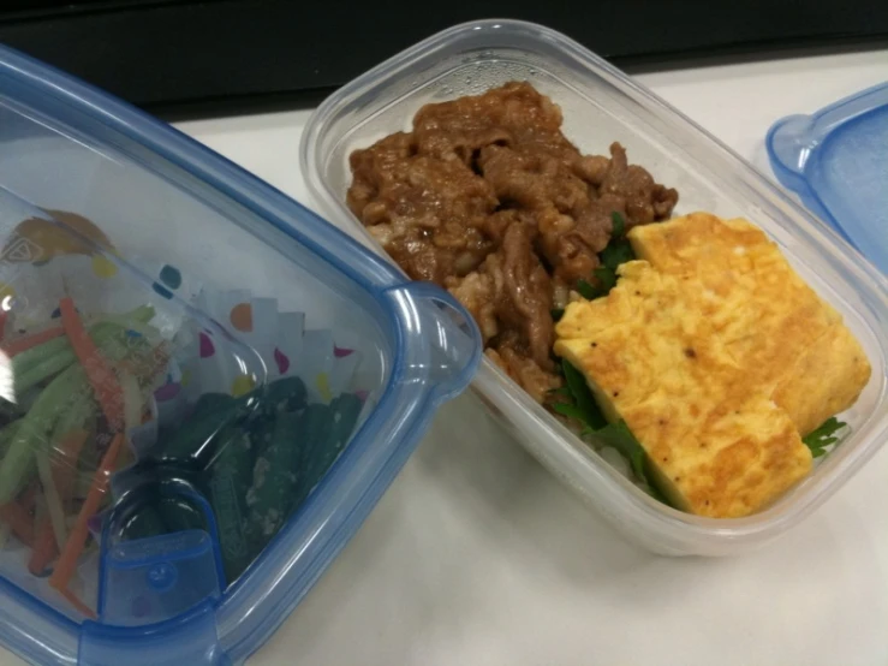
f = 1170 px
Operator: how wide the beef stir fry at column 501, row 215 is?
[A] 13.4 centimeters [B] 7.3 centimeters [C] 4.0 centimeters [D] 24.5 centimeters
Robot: [B]
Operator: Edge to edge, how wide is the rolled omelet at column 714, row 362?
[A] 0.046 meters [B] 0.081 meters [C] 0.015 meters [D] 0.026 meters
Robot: [B]
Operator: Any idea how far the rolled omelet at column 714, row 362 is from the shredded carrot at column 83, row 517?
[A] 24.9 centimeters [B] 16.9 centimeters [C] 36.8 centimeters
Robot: [B]
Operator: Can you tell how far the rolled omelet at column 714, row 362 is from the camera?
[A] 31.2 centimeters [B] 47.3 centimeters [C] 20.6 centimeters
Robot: [A]
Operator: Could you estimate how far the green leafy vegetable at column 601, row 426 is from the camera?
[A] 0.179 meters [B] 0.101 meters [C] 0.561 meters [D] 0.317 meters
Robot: [D]
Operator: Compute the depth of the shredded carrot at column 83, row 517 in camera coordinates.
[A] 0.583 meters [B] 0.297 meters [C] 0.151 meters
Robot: [B]
